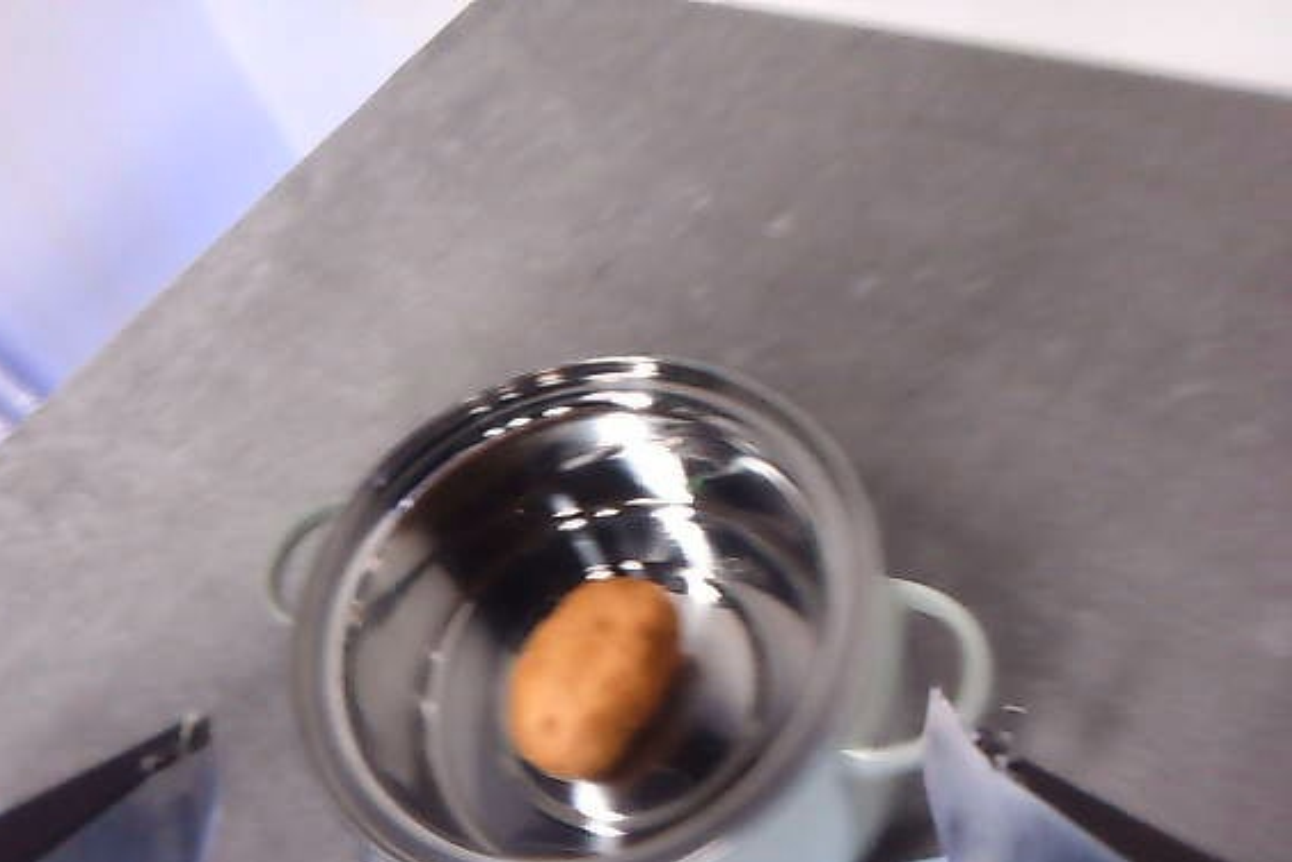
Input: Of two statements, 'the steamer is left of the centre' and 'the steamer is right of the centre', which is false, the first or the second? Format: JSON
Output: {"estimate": "the second"}
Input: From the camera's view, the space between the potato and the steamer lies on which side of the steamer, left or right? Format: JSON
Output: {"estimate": "right"}
